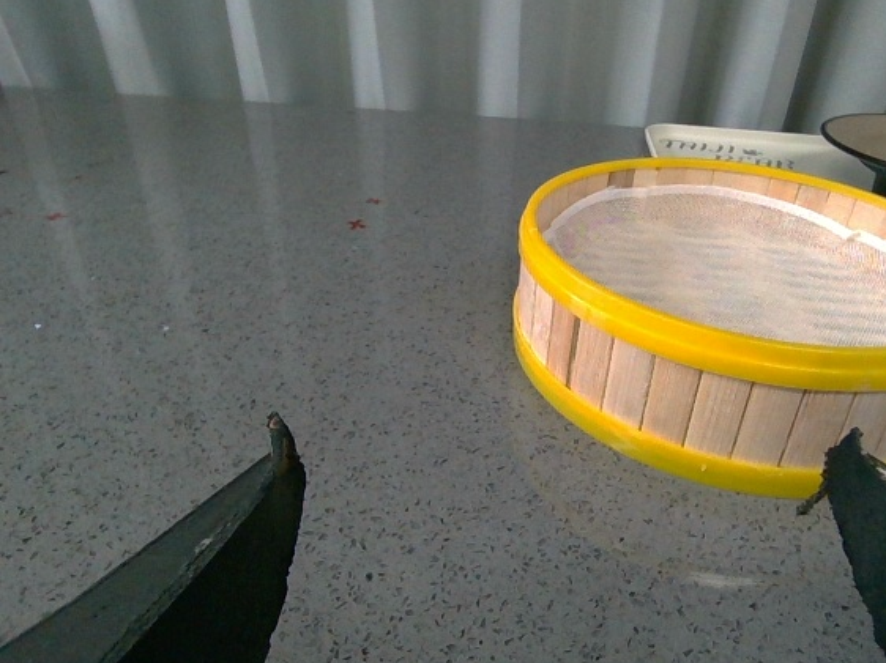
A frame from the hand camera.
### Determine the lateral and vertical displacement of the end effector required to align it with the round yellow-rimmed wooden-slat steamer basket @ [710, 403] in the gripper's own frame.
right 6.6 centimeters / down 6.7 centimeters

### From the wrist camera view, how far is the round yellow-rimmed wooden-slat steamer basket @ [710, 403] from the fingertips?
14.3 centimeters

